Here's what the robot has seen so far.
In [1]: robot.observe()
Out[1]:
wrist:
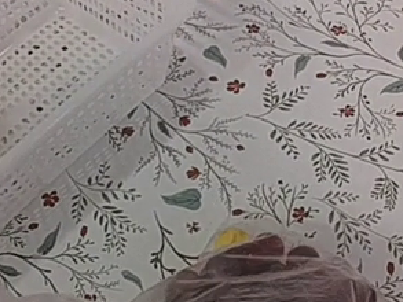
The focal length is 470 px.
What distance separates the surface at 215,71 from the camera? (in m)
0.457

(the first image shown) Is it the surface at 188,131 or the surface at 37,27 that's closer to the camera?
surface at 188,131

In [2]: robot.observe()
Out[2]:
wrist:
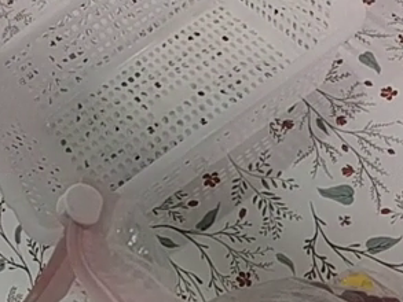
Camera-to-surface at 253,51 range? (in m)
0.515

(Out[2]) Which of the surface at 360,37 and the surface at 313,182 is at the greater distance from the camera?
surface at 360,37

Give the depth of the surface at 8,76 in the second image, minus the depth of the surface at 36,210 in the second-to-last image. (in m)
0.088

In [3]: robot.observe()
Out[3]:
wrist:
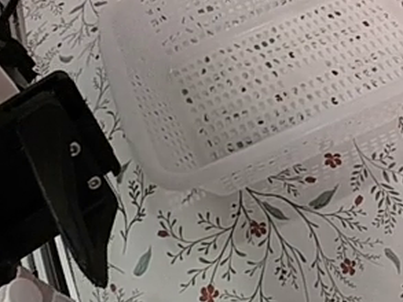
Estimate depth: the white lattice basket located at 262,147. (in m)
0.335

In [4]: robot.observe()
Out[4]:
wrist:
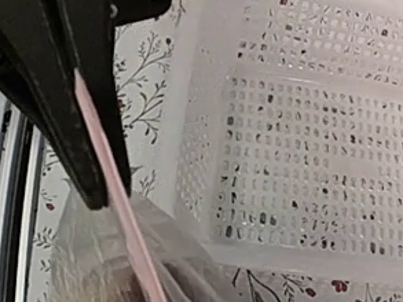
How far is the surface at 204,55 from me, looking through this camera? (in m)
0.390

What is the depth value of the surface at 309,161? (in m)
0.439

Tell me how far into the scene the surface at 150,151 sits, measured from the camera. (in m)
0.439

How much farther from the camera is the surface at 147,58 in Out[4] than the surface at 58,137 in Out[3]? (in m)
0.310

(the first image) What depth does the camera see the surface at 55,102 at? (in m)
0.456

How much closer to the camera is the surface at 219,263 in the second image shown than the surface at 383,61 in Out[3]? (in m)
0.062

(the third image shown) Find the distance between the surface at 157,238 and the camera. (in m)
0.437

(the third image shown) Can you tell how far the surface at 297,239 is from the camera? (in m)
0.396

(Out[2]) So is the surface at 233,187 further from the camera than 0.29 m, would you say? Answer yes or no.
Yes

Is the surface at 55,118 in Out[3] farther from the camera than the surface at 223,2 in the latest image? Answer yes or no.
No

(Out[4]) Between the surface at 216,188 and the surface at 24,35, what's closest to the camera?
surface at 24,35

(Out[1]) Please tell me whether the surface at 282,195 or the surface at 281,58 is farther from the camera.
surface at 281,58

